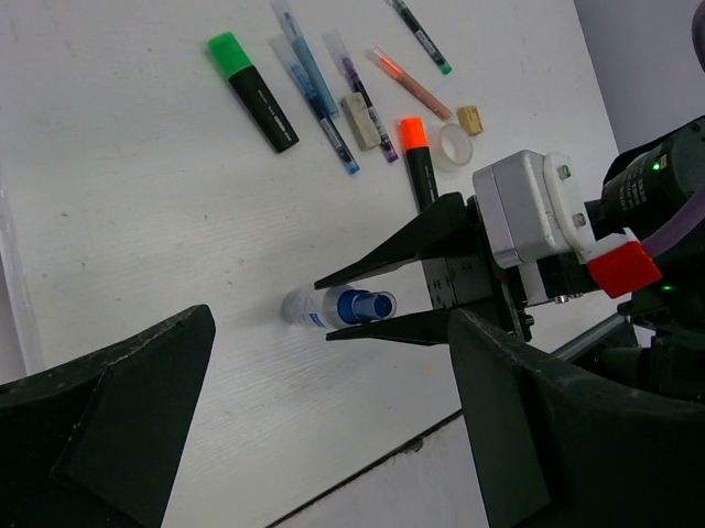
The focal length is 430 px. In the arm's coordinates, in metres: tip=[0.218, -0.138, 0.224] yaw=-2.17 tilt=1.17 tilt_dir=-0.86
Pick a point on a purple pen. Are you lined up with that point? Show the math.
Purple pen: at (334, 41)
Spot straight below the gripper: (192, 340)
Gap right in the picture ≈ 0.111 m
Gap up in the picture ≈ 0.297 m
Picture right, in the arm's axes = (cos(yaw), sin(yaw)) = (cos(-2.17), sin(-2.17)) = (-0.564, -0.826)
Picture up, in the arm's axes = (-sin(yaw), cos(yaw)) = (0.826, -0.564)
Move = gap right × picture right + gap up × picture up = 0.111 × (-0.564, -0.826) + 0.297 × (0.826, -0.564) = (0.183, -0.259) m
Goal = tip + move = (0.218, -0.138) + (0.183, -0.259) = (0.401, -0.397) m
Distance to move = √(0.183² + (-0.259)²) = 0.317 m
Lined up (within 0.02 m)? 0.317 ≥ 0.02, so no
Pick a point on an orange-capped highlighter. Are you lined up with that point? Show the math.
Orange-capped highlighter: at (414, 142)
Spot straight below the gripper: (192, 340)
Gap right in the picture ≈ 0.201 m
Gap up in the picture ≈ 0.206 m
Picture right, in the arm's axes = (cos(yaw), sin(yaw)) = (cos(-2.17), sin(-2.17)) = (-0.564, -0.826)
Picture up, in the arm's axes = (-sin(yaw), cos(yaw)) = (0.826, -0.564)
Move = gap right × picture right + gap up × picture up = 0.201 × (-0.564, -0.826) + 0.206 × (0.826, -0.564) = (0.057, -0.282) m
Goal = tip + move = (0.218, -0.138) + (0.057, -0.282) = (0.275, -0.420) m
Distance to move = √(0.057² + (-0.282)²) = 0.288 m
Lined up (within 0.02 m)? 0.288 ≥ 0.02, so no
